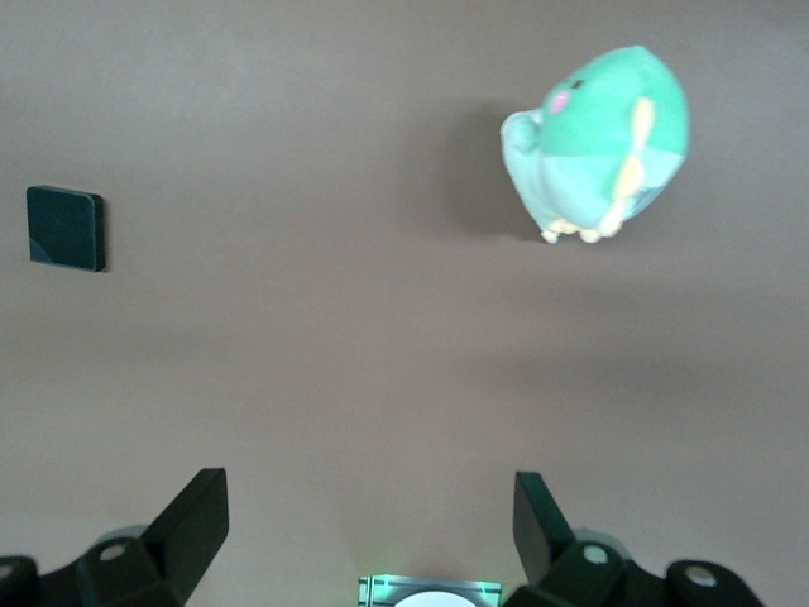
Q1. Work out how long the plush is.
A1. 16.3 centimeters

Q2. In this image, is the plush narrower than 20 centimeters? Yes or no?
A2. yes

